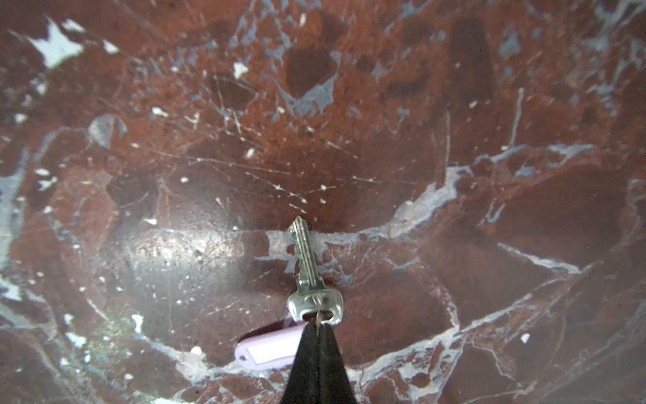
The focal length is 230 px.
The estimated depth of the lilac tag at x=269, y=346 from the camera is 11.3 centimetres.
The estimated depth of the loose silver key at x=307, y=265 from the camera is 10.0 centimetres.
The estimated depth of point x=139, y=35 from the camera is 6.8 centimetres.
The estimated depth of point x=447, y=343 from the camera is 13.0 centimetres.
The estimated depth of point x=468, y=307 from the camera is 12.2 centimetres.
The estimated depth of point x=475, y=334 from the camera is 13.0 centimetres.
